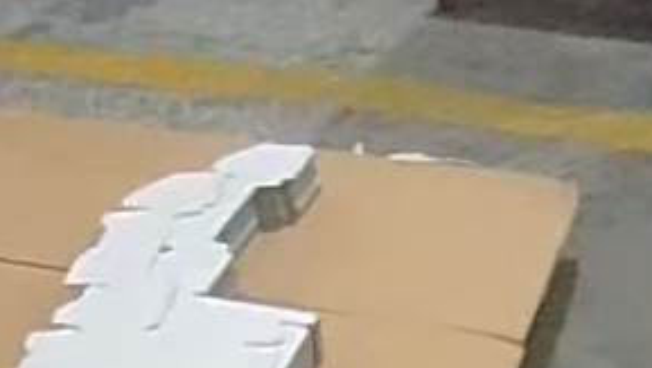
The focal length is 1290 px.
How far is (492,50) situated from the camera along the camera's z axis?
9.332 feet

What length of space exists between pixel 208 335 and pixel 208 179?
0.428 meters

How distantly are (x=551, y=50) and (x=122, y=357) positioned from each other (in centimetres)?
139.1

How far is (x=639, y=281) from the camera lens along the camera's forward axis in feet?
7.014

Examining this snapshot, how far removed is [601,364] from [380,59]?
1118 millimetres

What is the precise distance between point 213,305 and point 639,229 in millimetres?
854

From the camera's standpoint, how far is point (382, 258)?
2.023 m

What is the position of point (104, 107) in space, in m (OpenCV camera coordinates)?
(-0.455, -0.158, 2.722)

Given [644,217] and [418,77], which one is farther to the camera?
[418,77]

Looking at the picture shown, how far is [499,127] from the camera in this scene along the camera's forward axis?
2.680m

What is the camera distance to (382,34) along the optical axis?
115.69 inches

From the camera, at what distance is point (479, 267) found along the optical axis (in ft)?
6.594

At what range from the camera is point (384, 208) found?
82.74 inches

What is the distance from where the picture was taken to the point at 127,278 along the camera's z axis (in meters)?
1.883

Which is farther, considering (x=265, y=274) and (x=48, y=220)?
(x=48, y=220)

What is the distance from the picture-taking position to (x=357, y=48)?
2.913m

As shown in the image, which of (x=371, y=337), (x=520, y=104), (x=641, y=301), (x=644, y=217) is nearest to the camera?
(x=371, y=337)

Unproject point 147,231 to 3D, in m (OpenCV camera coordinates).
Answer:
(-0.270, 0.072, 1.997)

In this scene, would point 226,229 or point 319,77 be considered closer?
point 226,229

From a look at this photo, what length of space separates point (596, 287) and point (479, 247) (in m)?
0.231

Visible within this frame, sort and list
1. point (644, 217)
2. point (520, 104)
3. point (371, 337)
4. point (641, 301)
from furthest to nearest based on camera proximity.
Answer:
point (520, 104) → point (644, 217) → point (641, 301) → point (371, 337)

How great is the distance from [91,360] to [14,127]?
712 millimetres

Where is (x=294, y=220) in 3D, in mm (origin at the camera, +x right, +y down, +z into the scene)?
(-50, 57, 2066)
